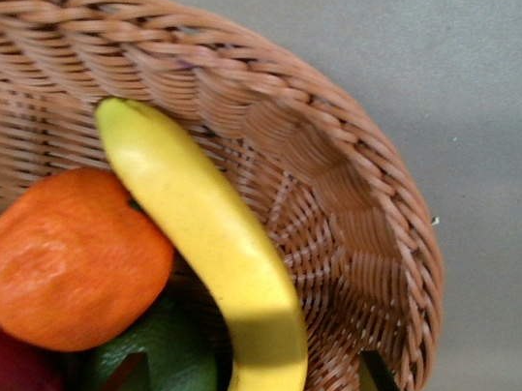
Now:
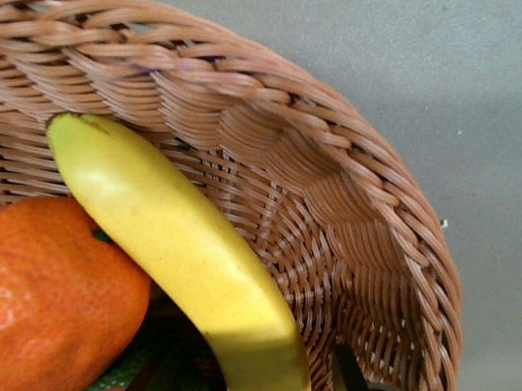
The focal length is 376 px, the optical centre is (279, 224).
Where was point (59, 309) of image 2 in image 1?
[101, 263]
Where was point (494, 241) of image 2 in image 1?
[480, 239]
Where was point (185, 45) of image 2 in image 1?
[225, 47]
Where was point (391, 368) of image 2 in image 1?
[379, 342]
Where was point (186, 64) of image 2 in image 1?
[225, 63]
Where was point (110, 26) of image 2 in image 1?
[165, 28]
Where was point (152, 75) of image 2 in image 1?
[195, 70]
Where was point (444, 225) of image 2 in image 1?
[435, 221]
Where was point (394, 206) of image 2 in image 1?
[391, 196]
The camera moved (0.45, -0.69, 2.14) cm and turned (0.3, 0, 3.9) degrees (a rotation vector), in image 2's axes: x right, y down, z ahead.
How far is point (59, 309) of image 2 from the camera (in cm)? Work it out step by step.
Same point in image 1: (101, 263)
Lens distortion: small
Corrected for the turn = (101, 263) rotated by (-0.3, 0, -3.9) degrees = (104, 277)
Shift in x = 104 - 59 = 45 px
Pixels from centre = 104 - 279 = -175 px
Depth = (focal length * move right - pixels from centre * move ahead) / shift = (376 * 0.45 - (-175) * 2.14) / 45 = (169.2 - (-374.5)) / 45 = 543.7 / 45 = 12.1 cm
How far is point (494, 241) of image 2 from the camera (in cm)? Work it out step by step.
Same point in image 1: (480, 239)
Lens distortion: small
Corrected for the turn = (480, 239) rotated by (-0.3, 0, -3.9) degrees = (481, 227)
Shift in y = 227 - 241 = -14 px
Pixels from centre = 227 - 224 = 3 px
Depth = (focal length * move down - pixels from centre * move ahead) / shift = (376 * (-0.69) - 3 * 2.14) / (-14) = (-259.44 - 6.42) / (-14) = -265.86 / (-14) = 19.0 cm
